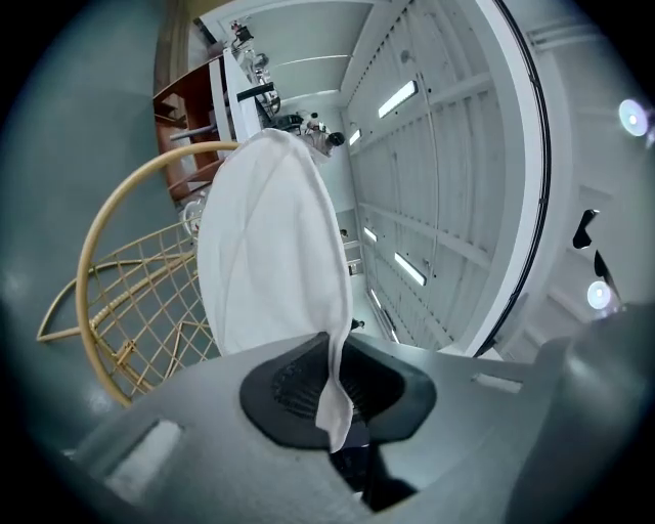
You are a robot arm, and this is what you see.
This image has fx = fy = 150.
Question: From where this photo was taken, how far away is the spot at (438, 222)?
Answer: around 2.236 meters

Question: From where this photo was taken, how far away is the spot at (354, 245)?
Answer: around 6.238 meters

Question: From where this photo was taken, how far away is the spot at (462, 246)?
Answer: around 1.737 meters

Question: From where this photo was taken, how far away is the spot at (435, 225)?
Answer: around 2.297 meters

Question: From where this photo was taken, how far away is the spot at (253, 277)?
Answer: around 0.119 meters

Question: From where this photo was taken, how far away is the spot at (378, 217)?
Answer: around 4.731 meters

